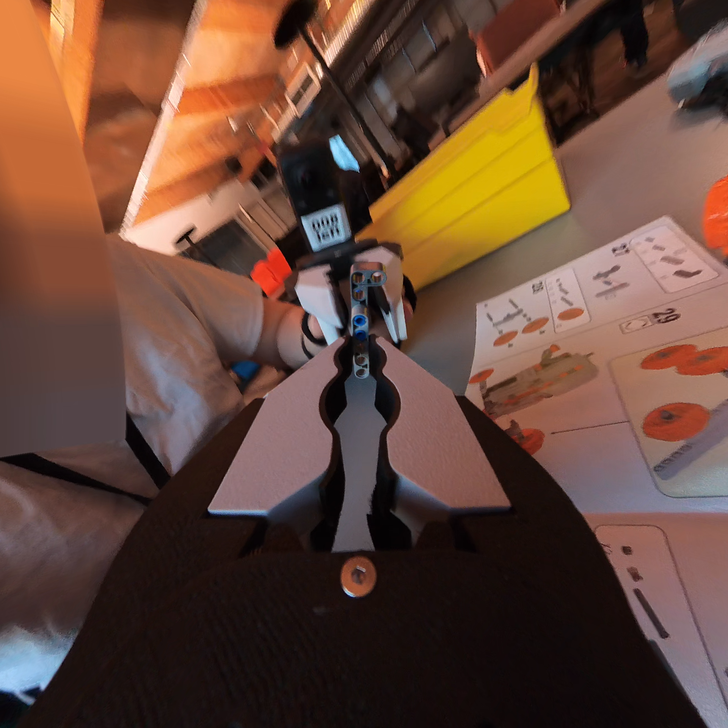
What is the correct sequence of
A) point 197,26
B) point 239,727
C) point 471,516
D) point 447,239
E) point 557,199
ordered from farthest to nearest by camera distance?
point 197,26 → point 447,239 → point 557,199 → point 471,516 → point 239,727

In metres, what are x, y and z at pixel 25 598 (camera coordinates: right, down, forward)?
(-0.300, 0.208, 0.271)

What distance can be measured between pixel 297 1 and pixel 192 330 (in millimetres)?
2788

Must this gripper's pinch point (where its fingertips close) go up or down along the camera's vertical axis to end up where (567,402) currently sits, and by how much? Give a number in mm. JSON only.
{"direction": "down", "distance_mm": 30}

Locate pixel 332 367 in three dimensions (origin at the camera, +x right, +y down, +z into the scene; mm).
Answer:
(-11, 1, 109)

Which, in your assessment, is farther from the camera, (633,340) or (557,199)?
(557,199)

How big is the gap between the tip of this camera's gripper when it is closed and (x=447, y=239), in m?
0.235

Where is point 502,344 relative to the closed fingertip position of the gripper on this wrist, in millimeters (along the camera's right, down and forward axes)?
(96, 0, 56)

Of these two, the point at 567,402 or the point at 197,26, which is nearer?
the point at 567,402

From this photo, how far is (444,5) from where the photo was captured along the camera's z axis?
4.854 meters

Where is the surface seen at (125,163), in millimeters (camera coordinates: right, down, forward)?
(-2635, -2216, 3371)

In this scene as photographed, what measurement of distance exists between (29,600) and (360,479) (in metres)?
0.330

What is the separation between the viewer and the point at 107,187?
343.7cm

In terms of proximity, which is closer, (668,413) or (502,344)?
(668,413)

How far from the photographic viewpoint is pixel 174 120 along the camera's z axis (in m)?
4.183

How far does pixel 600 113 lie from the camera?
232.1cm

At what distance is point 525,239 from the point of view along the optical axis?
297 millimetres

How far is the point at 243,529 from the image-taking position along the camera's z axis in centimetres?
6.1

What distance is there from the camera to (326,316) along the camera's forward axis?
0.550 feet

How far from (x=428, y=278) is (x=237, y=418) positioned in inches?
13.14

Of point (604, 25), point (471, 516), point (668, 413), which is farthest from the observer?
point (604, 25)

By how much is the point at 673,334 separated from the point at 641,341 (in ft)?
0.033

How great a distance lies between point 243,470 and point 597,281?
22.4cm

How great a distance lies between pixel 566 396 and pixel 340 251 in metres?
0.195

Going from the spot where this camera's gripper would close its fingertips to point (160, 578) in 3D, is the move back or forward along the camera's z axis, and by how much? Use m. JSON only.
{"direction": "back", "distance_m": 0.100}

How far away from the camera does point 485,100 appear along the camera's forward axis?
1147mm

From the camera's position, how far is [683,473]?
0.313 feet
